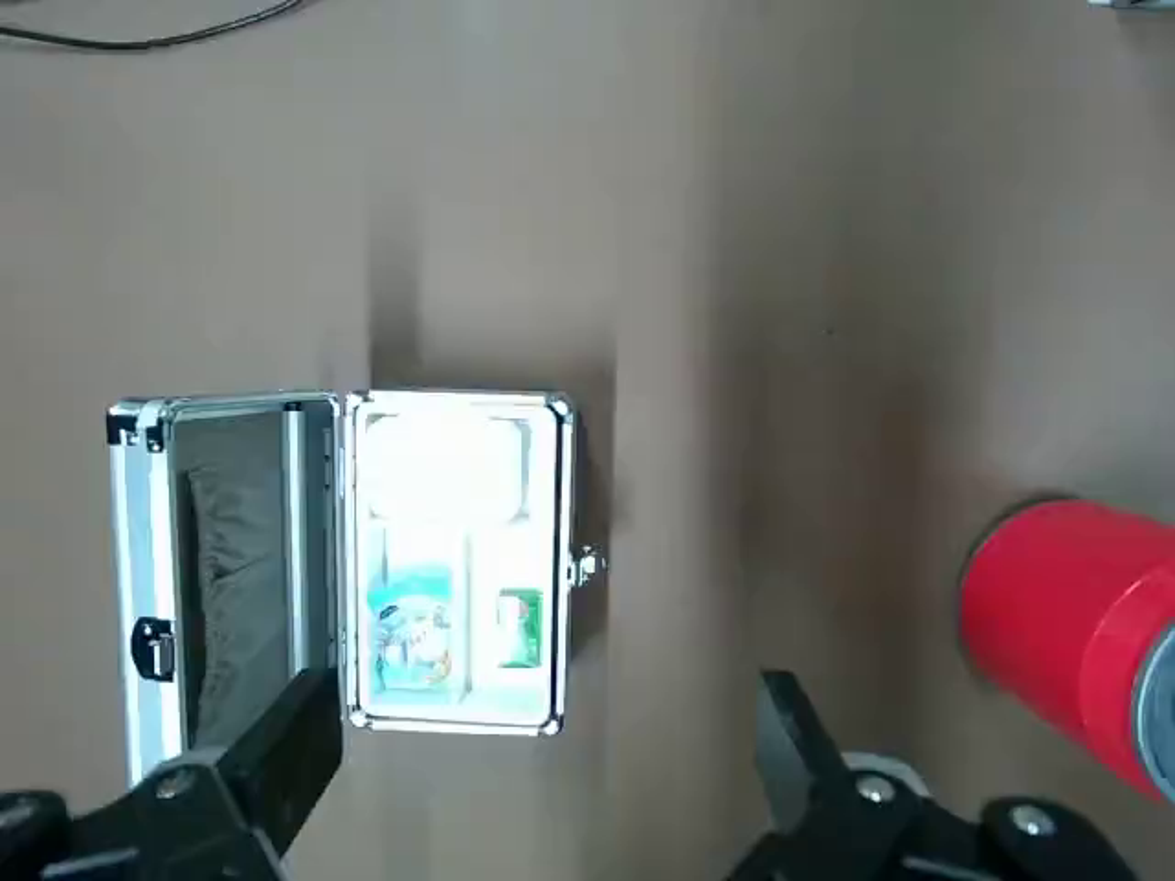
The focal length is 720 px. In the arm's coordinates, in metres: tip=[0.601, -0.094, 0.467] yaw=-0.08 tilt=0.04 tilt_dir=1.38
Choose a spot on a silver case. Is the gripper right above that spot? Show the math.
Silver case: pixel (448, 560)
Where the gripper would land: (588, 462)
Error right in the picture ≈ -0.104 m
Error up in the picture ≈ -0.067 m
Picture right, in the arm's axes = (cos(yaw), sin(yaw)) = (cos(-0.08), sin(-0.08)) = (0.997, -0.080)
Picture up, in the arm's axes = (-sin(yaw), cos(yaw)) = (0.080, 0.997)
Move = error right · picture right + error up · picture up = -0.104 · (0.997, -0.080) + (-0.067) · (0.080, 0.997) = (-0.109, -0.058) m
Goal = tip + move = (0.601, -0.094) + (-0.109, -0.058) = (0.492, -0.152) m
Distance to move = √((-0.109)² + (-0.058)²) = 0.123 m
Lined up (within 0.02 m)? 0.123 ≥ 0.02, so no
